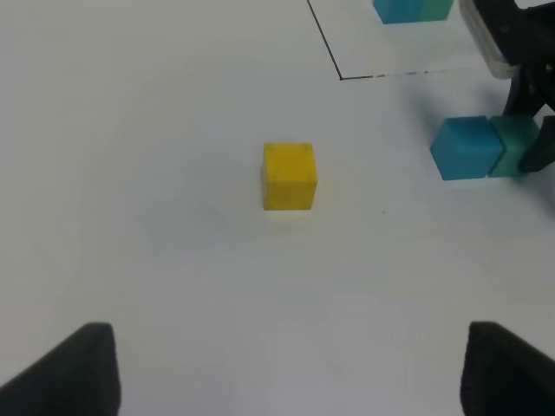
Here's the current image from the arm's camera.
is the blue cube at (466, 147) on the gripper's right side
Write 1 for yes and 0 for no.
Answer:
1
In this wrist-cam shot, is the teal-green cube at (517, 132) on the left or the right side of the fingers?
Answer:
Right.
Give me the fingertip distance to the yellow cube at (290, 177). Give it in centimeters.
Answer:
29.3 cm.
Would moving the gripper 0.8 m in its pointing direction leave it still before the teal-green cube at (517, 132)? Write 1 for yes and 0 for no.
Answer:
0
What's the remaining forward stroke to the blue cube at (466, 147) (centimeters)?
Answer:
33.0 cm.
